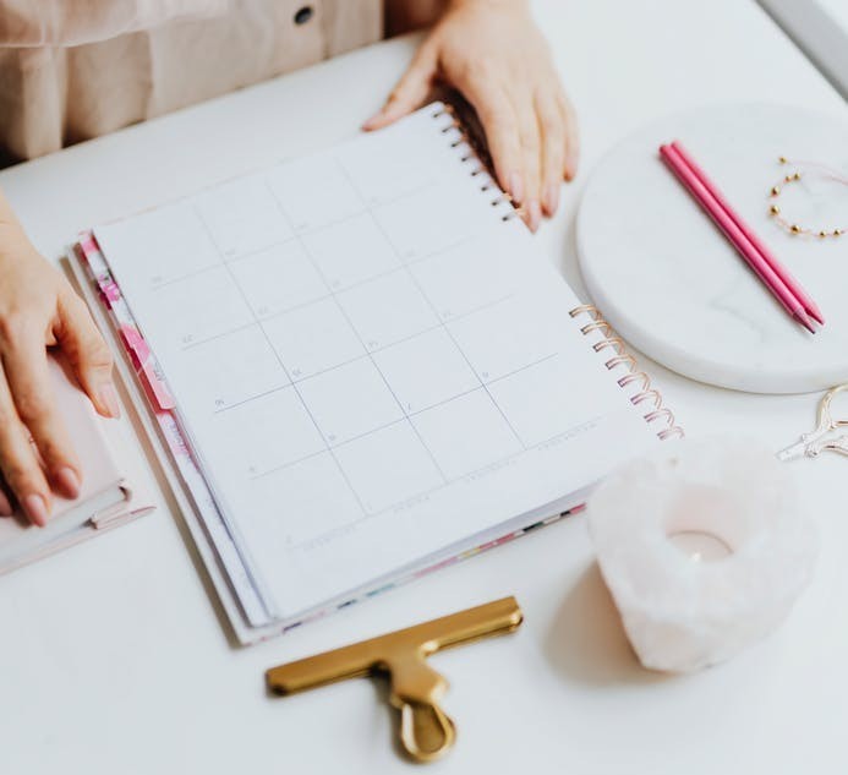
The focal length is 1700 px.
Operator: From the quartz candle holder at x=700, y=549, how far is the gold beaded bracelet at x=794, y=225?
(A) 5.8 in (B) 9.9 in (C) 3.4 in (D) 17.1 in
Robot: B
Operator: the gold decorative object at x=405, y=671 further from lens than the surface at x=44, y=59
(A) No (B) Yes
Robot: A
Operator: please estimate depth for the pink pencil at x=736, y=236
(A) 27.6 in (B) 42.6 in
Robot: B
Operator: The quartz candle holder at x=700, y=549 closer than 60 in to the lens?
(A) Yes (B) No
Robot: A
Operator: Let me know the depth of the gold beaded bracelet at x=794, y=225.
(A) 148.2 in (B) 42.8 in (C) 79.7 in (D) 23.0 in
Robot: B
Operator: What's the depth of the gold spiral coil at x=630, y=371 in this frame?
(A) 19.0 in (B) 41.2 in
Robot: B
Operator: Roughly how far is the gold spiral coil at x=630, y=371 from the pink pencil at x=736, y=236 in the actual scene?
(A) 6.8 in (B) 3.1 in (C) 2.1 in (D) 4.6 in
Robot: D
